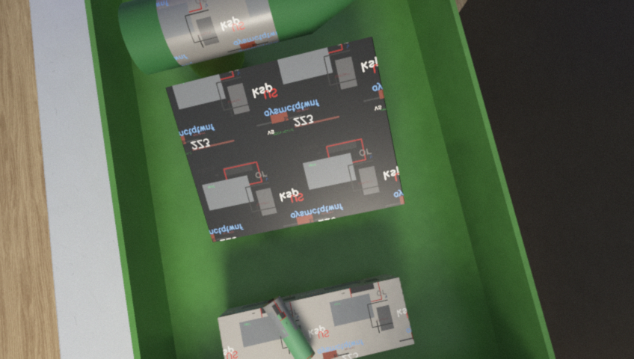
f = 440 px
Operator: In this picture, how far from the camera is the spot at x=258, y=277? In millimeters, please. No need to be exact. Format: JSON
Robot: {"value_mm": 547}
Operator: Answer this for the image: the spot at x=476, y=177 closer to the camera than the spot at x=161, y=10? Format: JSON
Robot: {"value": false}
Operator: Find the distance between the box near x=289, y=140 and the camera. In millimeters, please. No need to be exact. Format: JSON
Robot: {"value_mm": 461}
Operator: Which one is farther, camera-wise: the spot at x=225, y=131 or the spot at x=263, y=292? Format: JSON
Robot: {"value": "spot at x=263, y=292"}
Operator: How far back from the lens is the battery near x=288, y=329? In millimeters, please. No need to be exact. Format: JSON
Robot: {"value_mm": 451}
